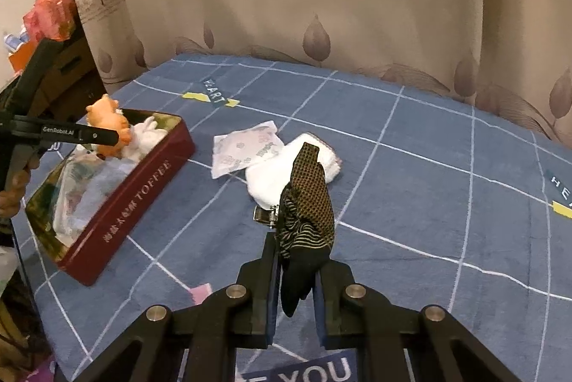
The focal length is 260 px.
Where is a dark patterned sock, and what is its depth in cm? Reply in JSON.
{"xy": [307, 216], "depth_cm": 10.6}
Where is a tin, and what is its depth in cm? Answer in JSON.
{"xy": [135, 199], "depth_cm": 24.9}
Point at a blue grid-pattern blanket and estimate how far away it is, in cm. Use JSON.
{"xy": [445, 204], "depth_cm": 23.9}
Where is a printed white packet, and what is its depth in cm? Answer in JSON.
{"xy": [245, 148], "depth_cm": 29.3}
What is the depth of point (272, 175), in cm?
25.2
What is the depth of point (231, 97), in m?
0.42
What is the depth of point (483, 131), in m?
0.31
